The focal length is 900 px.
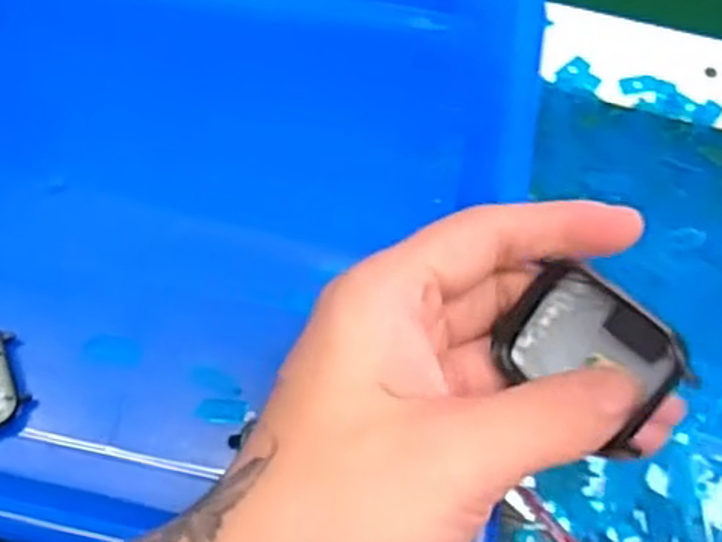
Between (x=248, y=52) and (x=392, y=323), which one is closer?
(x=392, y=323)

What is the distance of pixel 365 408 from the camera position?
21.3 cm

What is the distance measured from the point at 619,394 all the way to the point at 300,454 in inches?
3.31

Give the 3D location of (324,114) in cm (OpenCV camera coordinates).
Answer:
(-1.5, -6.4, 36.7)

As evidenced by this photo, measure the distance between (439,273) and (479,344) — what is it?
0.04 m

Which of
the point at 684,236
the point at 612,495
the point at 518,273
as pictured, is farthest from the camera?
the point at 684,236

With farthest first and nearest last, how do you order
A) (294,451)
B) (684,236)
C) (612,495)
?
(684,236) → (612,495) → (294,451)

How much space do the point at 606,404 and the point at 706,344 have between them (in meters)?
0.12

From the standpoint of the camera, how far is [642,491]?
321mm

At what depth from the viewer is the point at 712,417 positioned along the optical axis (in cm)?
33.5

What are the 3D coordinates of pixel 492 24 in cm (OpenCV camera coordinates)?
(4.9, -9.4, 35.3)

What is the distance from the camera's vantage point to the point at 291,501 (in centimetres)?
20.2

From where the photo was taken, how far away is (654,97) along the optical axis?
0.37 meters

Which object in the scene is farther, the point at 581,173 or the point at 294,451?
the point at 581,173

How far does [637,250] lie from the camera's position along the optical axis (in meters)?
0.35

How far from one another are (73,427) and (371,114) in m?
0.17

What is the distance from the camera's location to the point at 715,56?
0.39m

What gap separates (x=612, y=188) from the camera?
1.174 feet

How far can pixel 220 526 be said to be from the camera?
0.674 ft

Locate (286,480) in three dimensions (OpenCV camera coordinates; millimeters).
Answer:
(-17, 47, 205)

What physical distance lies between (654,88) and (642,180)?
0.134 feet

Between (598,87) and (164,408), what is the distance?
0.685ft

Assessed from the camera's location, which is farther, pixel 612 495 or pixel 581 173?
pixel 581 173
